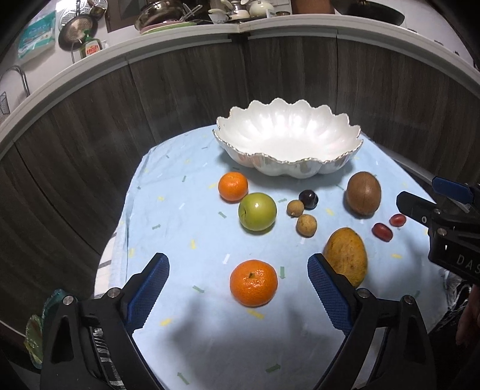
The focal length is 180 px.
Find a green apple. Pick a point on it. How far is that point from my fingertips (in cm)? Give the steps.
Where the fingertips would meet: pixel (237, 251), depth ≈ 13.1 cm
Green apple: pixel (257, 209), depth ≈ 20.9 cm
Ahead = object depth - fingertip depth = 20.9 - 13.1 = 7.8 cm
Right of the fingertips ≈ 2.3 cm
Down from the fingertips ≈ -2.9 cm
Total distance = √(ahead² + right² + down²) = √(7.8² + 2.3² + (-2.9)²) = 8.6 cm
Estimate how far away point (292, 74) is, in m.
0.490
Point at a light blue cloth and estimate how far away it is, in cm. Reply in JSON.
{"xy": [219, 344], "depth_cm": 14.0}
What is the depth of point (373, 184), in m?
0.197
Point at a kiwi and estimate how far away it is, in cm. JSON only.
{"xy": [364, 191], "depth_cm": 19.8}
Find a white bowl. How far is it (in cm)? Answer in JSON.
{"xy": [297, 140], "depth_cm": 37.2}
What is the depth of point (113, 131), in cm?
40.5
